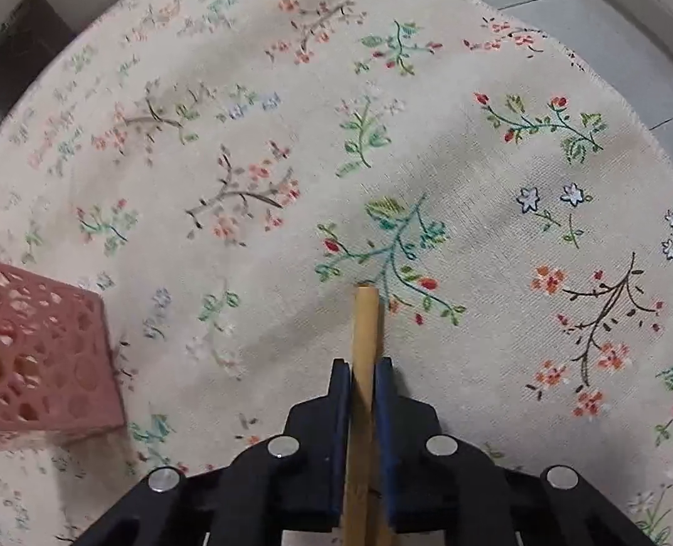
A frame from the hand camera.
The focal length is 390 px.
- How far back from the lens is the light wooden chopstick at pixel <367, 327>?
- 12.6 cm.
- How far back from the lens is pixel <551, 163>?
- 12.3 cm.
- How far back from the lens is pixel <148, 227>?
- 17.2 cm.
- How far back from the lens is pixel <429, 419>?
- 9.2 cm.
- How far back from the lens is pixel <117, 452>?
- 14.7 cm.
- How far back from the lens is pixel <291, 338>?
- 13.5 cm.
